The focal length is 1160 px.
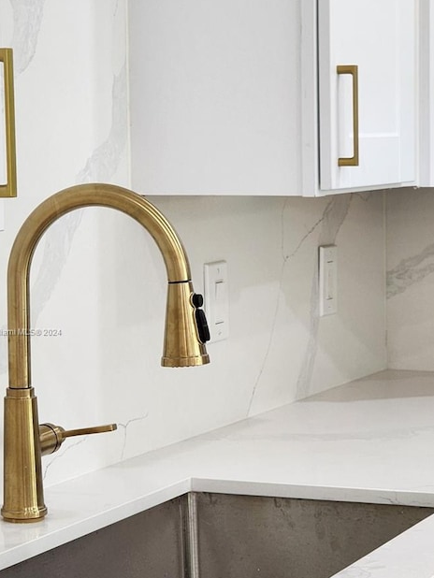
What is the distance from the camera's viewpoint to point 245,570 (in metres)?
1.51

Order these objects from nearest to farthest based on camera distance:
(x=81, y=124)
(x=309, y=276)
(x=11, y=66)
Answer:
(x=11, y=66) → (x=81, y=124) → (x=309, y=276)

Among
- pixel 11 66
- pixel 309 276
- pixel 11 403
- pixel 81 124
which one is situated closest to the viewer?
pixel 11 66

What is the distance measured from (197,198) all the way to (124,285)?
0.23 m

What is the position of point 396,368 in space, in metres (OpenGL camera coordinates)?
(0.38, -0.17, -2.48)

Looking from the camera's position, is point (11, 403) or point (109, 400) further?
point (109, 400)

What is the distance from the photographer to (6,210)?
4.65ft

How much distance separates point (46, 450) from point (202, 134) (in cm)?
50

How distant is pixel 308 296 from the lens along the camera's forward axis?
7.15 ft

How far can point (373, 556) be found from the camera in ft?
3.85

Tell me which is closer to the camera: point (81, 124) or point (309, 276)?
point (81, 124)

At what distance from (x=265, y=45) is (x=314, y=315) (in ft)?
2.46

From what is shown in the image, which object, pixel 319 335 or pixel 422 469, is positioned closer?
pixel 422 469

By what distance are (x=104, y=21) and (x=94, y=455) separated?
23.5 inches

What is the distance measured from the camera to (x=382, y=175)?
1.76 m

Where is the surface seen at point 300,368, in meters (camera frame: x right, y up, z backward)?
(0.16, -0.15, -2.15)

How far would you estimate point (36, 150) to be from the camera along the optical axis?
1.48m

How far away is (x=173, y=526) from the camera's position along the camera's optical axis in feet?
5.03

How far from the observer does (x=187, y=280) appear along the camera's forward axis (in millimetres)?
1242

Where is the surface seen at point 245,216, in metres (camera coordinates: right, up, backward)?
(0.05, 0.12, -1.95)

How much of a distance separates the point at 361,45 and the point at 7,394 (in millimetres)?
719

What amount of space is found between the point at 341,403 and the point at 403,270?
19.1 inches

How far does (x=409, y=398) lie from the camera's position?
2.11 m
